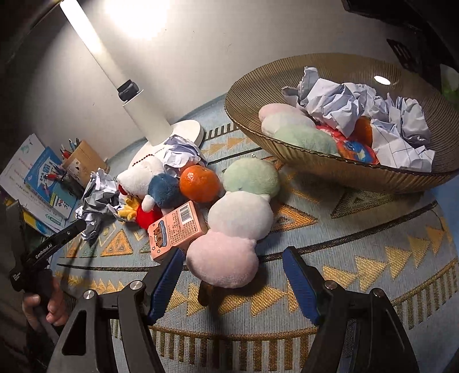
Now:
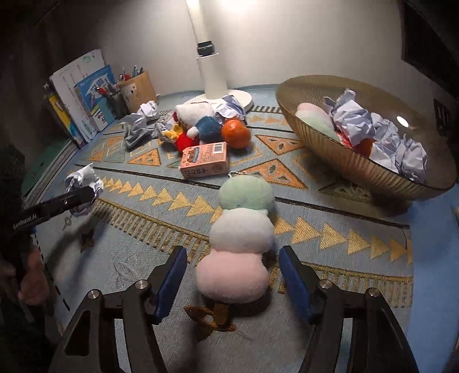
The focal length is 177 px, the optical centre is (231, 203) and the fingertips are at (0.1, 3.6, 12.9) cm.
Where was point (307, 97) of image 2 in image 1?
[262, 96]
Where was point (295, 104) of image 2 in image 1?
[253, 112]
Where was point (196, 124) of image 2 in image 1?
[147, 192]
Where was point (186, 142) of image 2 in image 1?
[146, 217]
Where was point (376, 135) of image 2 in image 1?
[364, 109]
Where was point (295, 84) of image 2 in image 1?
[242, 86]
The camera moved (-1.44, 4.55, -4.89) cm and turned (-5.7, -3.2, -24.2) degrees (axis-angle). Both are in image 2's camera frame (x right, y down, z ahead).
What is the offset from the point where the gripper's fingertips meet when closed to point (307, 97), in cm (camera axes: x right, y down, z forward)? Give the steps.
Same point in image 1: (262, 96)
Lens distortion: too large to triangulate
Depth by eye: about 22.7 cm
Right of the camera: about 12.1 cm
Down from the camera: about -17.0 cm
From the fingertips = (right, down, depth) - fingertips = (12.1, -17.0, 22.7) - (0.1, 3.6, 12.9) = (12.0, -20.6, 9.8) cm
Is that point where the fingertips would close? no
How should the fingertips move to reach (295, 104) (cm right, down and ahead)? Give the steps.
Same point in image 1: (253, 112)
Lens distortion: too large to triangulate
Depth by eye: about 21.2 cm
Right of the camera: about 9.1 cm
Down from the camera: about -14.1 cm
From the fingertips = (right, down, depth) - fingertips = (9.1, -14.1, 21.2) - (0.1, 3.6, 12.9) = (9.0, -17.7, 8.3) cm
Is that point where the fingertips would close? no
